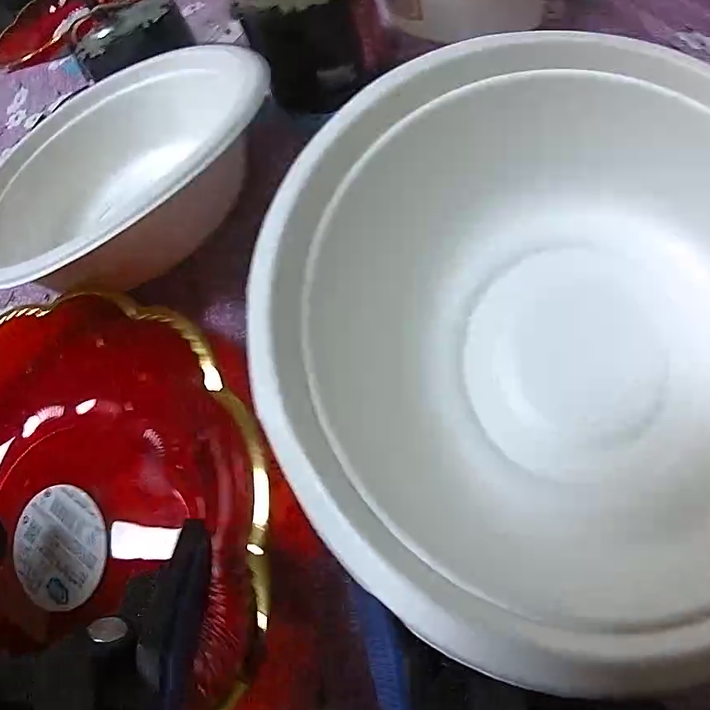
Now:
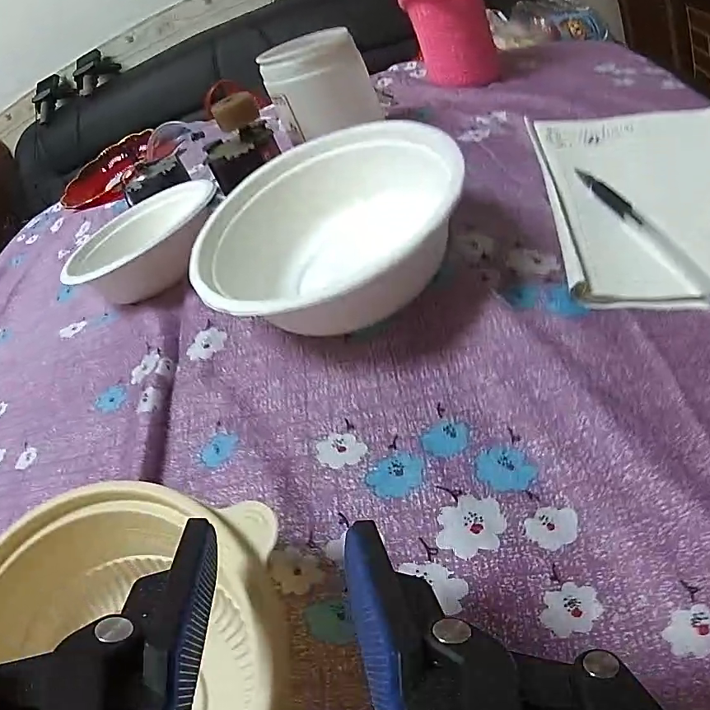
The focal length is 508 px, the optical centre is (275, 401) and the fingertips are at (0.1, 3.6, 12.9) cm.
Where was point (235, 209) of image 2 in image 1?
[341, 164]
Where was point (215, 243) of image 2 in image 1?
[303, 256]
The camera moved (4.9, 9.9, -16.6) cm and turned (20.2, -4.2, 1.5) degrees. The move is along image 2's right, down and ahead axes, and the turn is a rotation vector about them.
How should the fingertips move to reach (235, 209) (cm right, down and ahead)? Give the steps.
Match in image 1: (341, 164)
Lens distortion: noticeable, but triangulation still works here
Without the rotation = (341, 164) rotated by (-20.2, 4.2, -1.5) degrees = (368, 355)
Shift in y = 355 - 209 = 146 px
Pixels from centre = 355 - 401 = -46 px
Depth = (focal length * move down - pixels from centre * move ahead) / shift = (508 * 9.9 - (-46) * (-16.6)) / 146 = (5029.2 - 763.6) / 146 = 4265.6 / 146 = 29.2 cm
Right of the camera ≈ -2.5 cm
Down from the camera ≈ -11.7 cm
From the fingertips = (right, down, depth) - fingertips = (-2.5, -11.7, 29.2) - (0.1, 3.6, 12.9) = (-2.6, -15.3, 16.3) cm
If I closed now, would that point be between the fingertips? no
